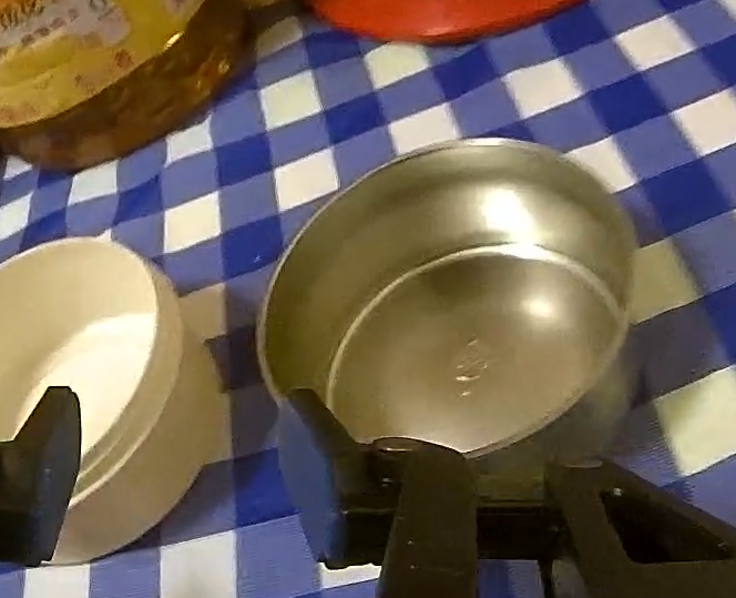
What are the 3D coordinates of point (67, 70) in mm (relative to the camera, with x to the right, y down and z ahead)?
(-141, -109, 366)

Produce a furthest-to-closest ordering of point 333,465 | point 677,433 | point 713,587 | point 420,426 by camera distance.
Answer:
point 420,426 → point 677,433 → point 333,465 → point 713,587

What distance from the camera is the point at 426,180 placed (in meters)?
0.280

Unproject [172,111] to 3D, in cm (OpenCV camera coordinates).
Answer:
(-9.9, -9.6, 40.9)

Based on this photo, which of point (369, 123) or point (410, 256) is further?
point (369, 123)

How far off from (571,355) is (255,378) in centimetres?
11.5

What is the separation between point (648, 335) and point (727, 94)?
116mm

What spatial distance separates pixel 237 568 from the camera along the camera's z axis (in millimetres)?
257

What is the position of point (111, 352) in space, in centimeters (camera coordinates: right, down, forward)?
(-10.2, 2.2, 32.1)

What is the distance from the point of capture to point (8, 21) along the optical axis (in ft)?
1.109

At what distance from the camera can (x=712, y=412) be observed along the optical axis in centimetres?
23.8

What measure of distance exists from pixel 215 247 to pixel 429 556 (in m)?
0.291

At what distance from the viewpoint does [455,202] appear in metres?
0.287

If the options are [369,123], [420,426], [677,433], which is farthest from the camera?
[369,123]

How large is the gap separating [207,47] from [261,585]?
0.274 metres

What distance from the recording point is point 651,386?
251 millimetres

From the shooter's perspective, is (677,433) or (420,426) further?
(420,426)

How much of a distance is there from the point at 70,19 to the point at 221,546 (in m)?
0.243

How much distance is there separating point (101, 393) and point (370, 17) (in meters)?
0.222

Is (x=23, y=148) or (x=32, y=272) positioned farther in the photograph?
(x=23, y=148)

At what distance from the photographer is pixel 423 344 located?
0.950 ft

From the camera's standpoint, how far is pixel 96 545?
0.871 ft

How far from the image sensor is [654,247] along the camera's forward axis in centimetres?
28.1
